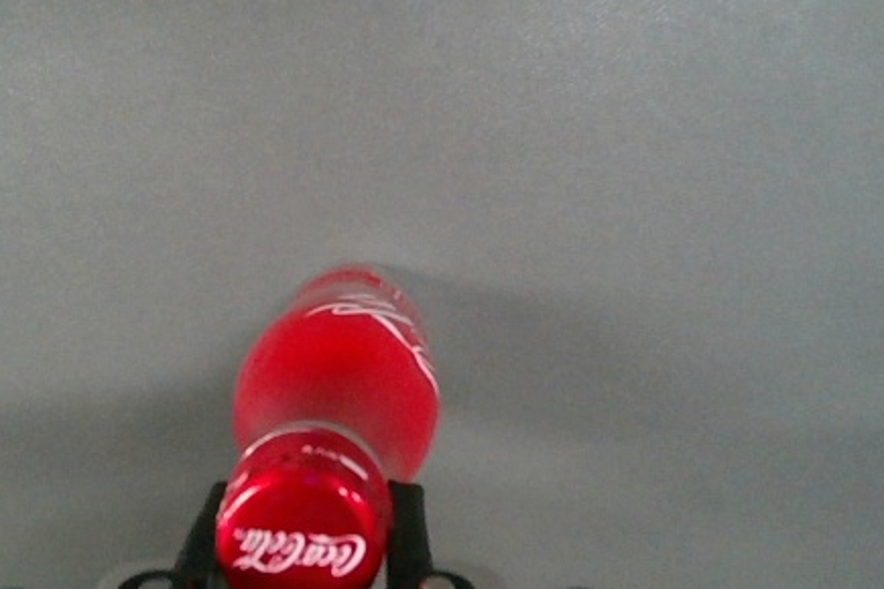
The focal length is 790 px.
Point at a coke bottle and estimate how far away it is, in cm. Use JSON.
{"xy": [330, 380], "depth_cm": 16.8}
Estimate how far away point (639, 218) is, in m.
0.283
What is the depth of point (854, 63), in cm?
27.4
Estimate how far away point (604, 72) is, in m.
0.280
